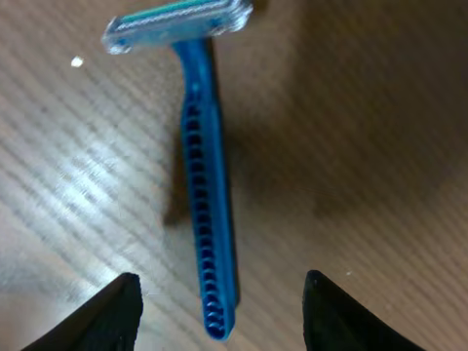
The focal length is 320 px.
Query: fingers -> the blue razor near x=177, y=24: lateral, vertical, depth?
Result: left by 1.0 cm / up by 7.1 cm / forward by 3.2 cm
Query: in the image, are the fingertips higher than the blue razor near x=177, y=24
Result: no
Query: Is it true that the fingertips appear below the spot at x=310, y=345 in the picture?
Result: no
